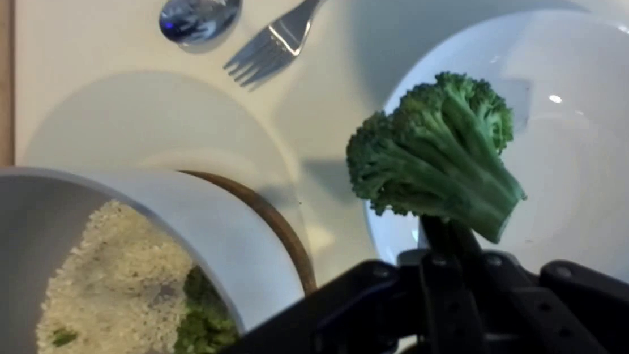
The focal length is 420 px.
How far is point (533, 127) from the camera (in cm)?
25.7
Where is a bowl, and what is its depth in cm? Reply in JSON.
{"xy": [227, 238], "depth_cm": 18.7}
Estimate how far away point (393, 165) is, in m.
0.16
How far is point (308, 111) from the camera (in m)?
0.27
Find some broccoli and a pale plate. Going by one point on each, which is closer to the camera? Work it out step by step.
Broccoli: at (426, 169), depth ≈ 15.6 cm
Pale plate: at (612, 154), depth ≈ 25.1 cm
Comparison: 15.6 < 25.1
Closer: broccoli
